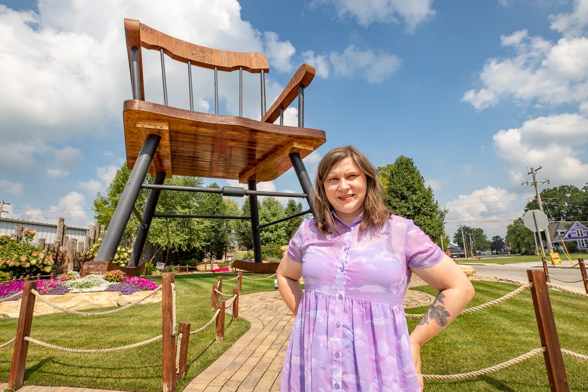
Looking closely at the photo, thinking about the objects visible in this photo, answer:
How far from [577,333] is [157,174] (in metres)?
9.83

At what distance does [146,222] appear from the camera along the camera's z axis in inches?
346

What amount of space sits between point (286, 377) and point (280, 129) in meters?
5.87

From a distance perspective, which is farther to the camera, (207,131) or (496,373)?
(207,131)

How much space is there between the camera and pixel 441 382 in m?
3.25

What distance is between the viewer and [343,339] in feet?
4.58

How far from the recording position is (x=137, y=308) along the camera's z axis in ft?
22.4

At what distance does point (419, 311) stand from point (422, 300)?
1693 millimetres

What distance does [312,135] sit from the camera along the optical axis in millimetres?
7105

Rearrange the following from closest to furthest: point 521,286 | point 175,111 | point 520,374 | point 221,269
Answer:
1. point 521,286
2. point 520,374
3. point 175,111
4. point 221,269

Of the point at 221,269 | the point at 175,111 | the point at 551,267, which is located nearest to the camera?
the point at 175,111

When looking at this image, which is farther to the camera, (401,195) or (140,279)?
(401,195)

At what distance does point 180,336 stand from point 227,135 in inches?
178

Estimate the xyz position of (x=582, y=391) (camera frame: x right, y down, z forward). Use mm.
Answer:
(2714, 1840, 2911)

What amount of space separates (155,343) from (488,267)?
2544 centimetres

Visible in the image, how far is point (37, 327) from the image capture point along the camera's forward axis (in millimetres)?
5062

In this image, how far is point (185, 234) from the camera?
26377 mm

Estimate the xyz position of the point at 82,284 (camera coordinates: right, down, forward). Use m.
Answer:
(-4.58, 1.91, 6.68)

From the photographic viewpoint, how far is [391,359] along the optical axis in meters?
1.35

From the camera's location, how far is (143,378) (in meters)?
3.38

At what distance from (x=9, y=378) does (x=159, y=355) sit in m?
1.48

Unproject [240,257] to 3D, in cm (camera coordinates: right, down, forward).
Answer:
(-621, 705, 3539)

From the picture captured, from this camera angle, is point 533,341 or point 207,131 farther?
point 207,131
